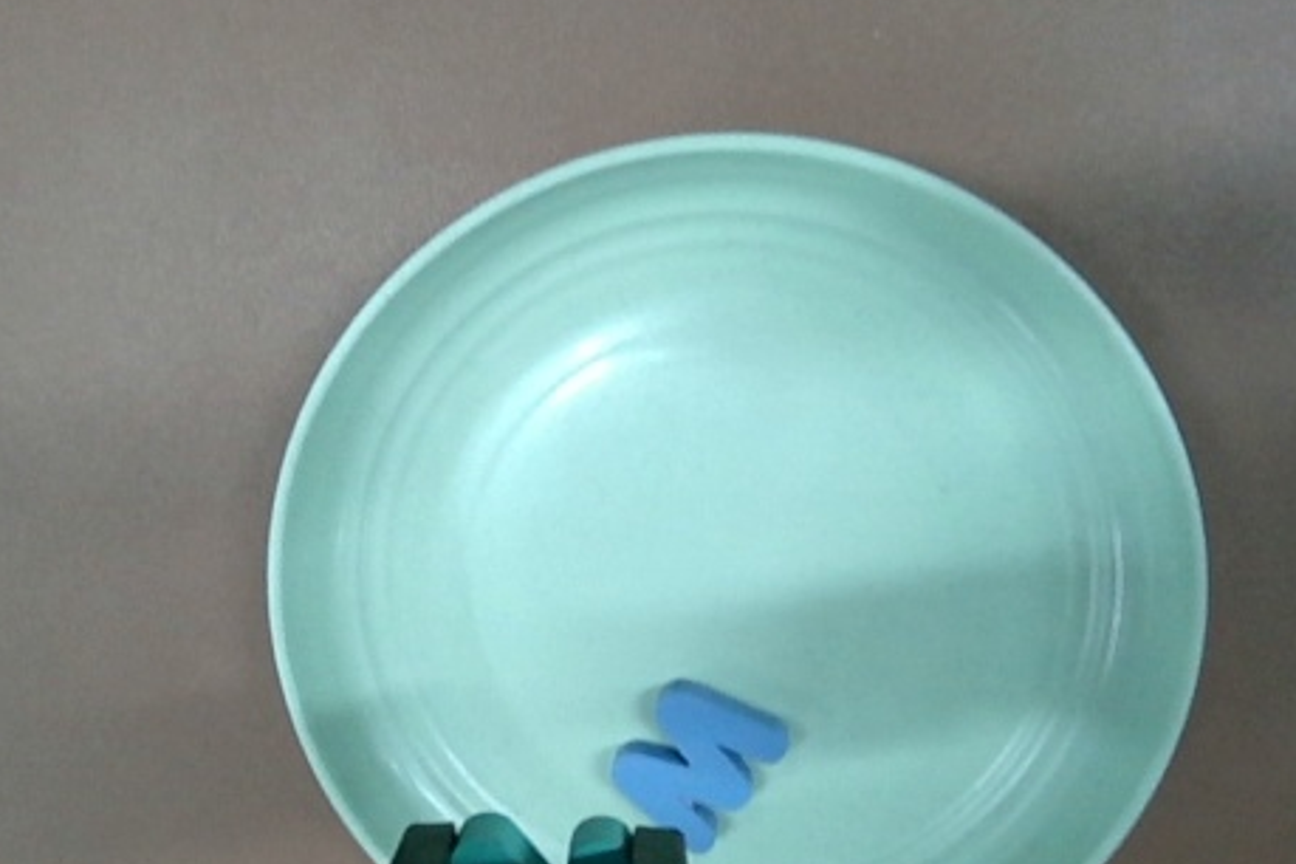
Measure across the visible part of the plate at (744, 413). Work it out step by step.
Real span ≈ 19.6 cm
Opposite edges: (305, 404), (1192, 690)
Span in pixels = √((1192 − 305)² + (690 − 404)²) = 932 px
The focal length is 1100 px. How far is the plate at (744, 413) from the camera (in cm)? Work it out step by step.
Distance from the camera = focal length × real span ÷ span in pixels = 1100 × 19.6 ÷ 932 = 23.1 cm
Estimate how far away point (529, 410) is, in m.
0.249
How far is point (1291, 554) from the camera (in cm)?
24.6
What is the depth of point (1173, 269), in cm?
23.5
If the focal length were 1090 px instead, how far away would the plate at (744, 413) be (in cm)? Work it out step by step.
Distance from the camera = focal length × real span ÷ span in pixels = 1090 × 19.6 ÷ 932 = 22.9 cm
